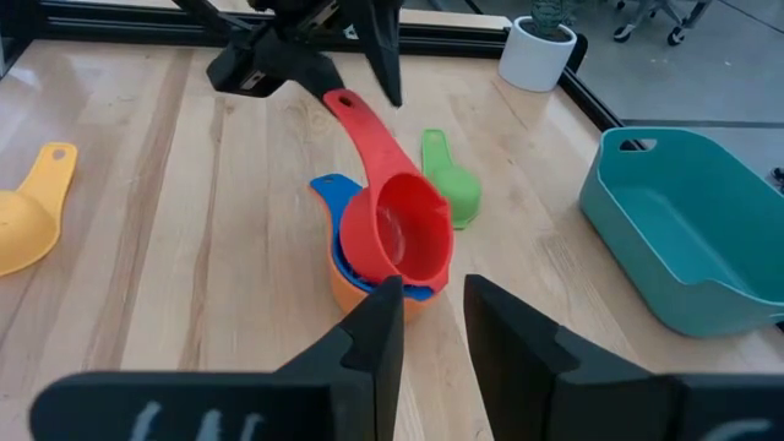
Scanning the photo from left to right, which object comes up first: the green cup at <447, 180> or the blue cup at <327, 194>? the blue cup
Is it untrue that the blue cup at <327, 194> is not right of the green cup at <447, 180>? no
